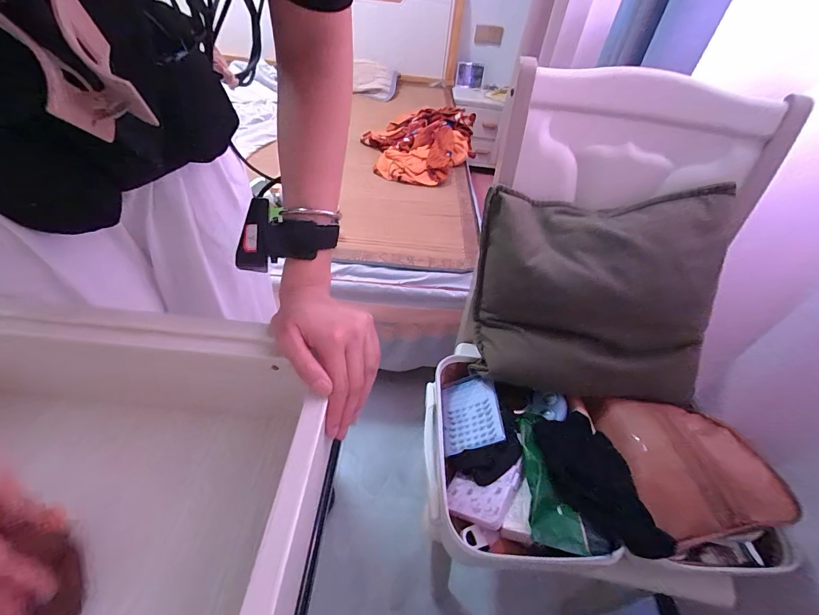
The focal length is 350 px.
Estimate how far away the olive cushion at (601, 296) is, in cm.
53.5
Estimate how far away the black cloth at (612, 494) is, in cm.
48.9
